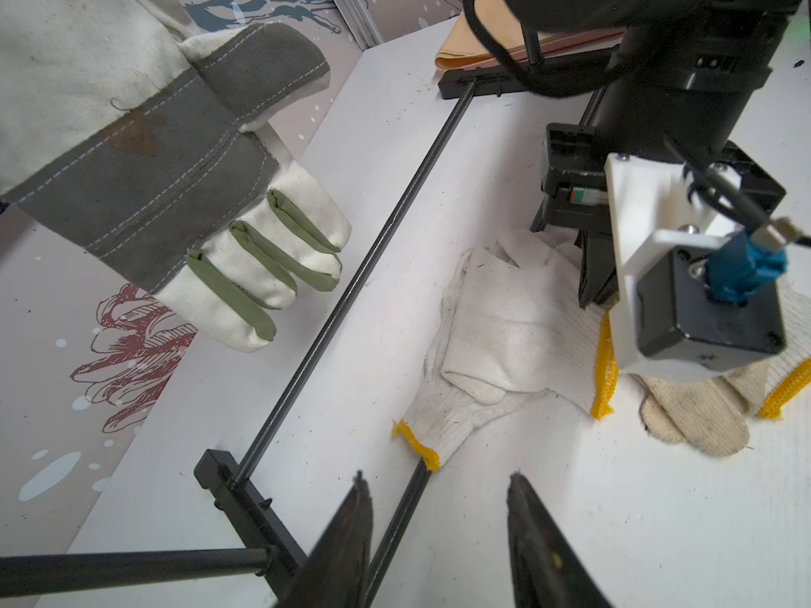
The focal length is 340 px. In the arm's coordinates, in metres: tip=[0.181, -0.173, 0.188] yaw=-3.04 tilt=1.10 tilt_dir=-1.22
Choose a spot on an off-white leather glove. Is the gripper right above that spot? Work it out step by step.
Off-white leather glove: at (161, 158)
Where the gripper would land: (553, 515)
Offset right in the image ≈ -0.156 m
Offset up in the image ≈ 0.169 m
Image right, in the arm's axes = (cos(yaw), sin(yaw)) = (cos(-3.04), sin(-3.04)) = (-0.995, -0.101)
Image up, in the arm's axes = (-sin(yaw), cos(yaw)) = (0.101, -0.995)
Move = offset right × image right + offset up × image up = -0.156 × (-0.995, -0.101) + 0.169 × (0.101, -0.995) = (0.172, -0.152) m
New position = tip + move = (0.181, -0.173) + (0.172, -0.152) = (0.353, -0.325) m
Distance to move = √(0.172² + (-0.152)²) = 0.230 m
Lined up (within 0.02 m)? 0.230 ≥ 0.02, so no
